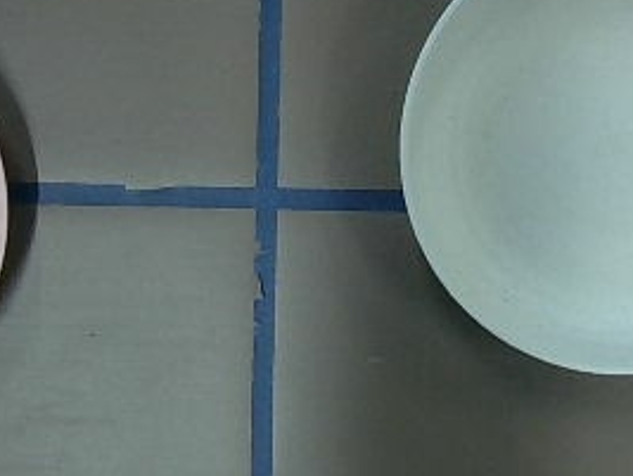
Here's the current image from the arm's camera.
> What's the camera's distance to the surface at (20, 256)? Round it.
I'd estimate 51 centimeters.
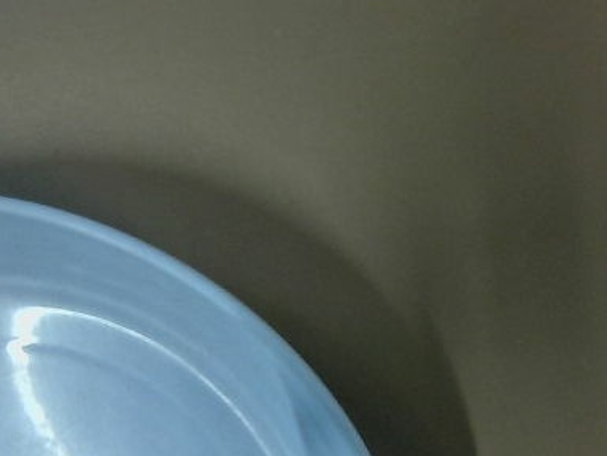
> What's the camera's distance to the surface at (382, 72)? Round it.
I'd estimate 16 centimeters.
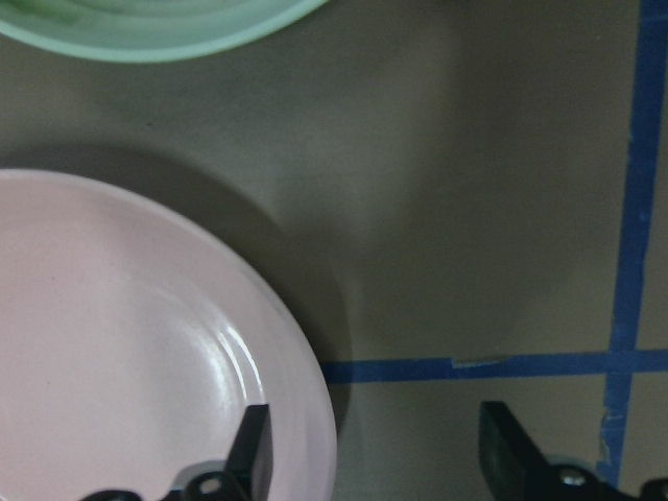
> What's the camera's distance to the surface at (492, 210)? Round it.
I'd estimate 17 centimeters.
